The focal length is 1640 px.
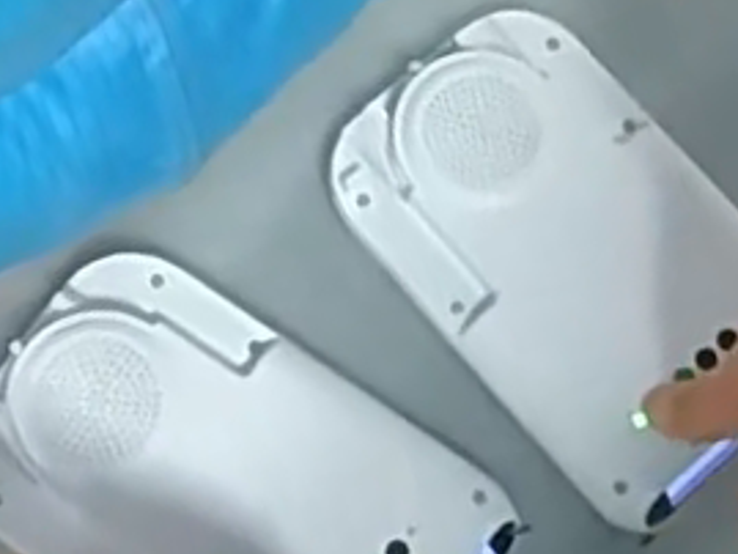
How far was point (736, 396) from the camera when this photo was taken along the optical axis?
1.421ft

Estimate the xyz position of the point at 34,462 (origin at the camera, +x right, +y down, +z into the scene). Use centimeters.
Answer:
(-9.7, 5.3, 47.7)

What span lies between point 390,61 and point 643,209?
0.312ft

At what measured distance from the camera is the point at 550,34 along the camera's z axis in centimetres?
51.7

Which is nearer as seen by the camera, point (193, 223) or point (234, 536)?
point (234, 536)

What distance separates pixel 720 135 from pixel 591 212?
0.187 ft

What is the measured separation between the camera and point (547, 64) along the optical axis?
0.513 m

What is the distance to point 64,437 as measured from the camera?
475 mm

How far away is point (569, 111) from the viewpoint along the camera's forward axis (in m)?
0.506

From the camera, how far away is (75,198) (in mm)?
398

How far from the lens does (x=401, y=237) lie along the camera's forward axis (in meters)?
0.503

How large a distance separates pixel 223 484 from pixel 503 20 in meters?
0.171

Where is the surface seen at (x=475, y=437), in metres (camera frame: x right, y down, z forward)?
(0.032, 0.048, 0.497)

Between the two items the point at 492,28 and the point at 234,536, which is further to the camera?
the point at 492,28

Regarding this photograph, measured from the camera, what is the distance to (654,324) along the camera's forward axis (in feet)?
1.599

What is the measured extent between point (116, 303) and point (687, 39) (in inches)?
7.95

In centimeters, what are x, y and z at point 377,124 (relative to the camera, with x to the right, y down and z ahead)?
(0.3, -4.7, 50.7)

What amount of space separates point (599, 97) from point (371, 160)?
0.075m

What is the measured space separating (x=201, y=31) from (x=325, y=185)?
0.138m

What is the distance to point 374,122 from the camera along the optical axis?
50.7 cm
